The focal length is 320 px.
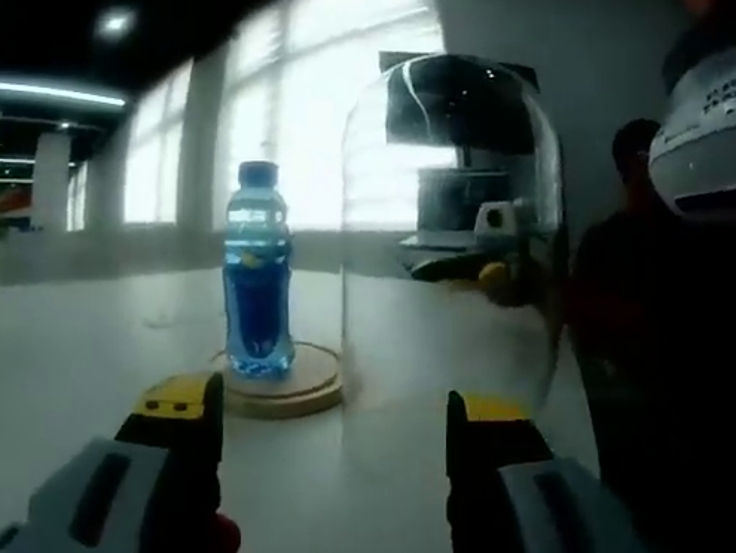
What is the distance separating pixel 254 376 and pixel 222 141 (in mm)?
2444

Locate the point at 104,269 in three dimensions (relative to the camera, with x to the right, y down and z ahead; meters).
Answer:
(-0.942, 0.001, 0.843)

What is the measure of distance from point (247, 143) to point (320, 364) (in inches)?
83.98

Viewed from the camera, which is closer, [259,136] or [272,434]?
[272,434]

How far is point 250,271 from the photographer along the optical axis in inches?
10.51

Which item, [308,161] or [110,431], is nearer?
[110,431]

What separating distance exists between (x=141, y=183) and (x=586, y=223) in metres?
4.315

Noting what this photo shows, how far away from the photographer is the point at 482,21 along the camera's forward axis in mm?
1084

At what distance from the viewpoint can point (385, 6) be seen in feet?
4.381

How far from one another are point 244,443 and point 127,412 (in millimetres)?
123

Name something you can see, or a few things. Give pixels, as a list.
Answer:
- bench [69,348]

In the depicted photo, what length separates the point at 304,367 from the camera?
0.326m

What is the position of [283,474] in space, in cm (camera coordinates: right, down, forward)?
(-5.5, 13.9, 18.0)

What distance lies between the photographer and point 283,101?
1.798 m

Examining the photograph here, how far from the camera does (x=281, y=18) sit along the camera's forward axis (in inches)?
68.65

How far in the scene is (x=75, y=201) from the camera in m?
3.566

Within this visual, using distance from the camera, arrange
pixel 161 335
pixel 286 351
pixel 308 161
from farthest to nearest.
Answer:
pixel 308 161 → pixel 161 335 → pixel 286 351

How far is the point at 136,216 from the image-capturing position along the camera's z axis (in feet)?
10.432
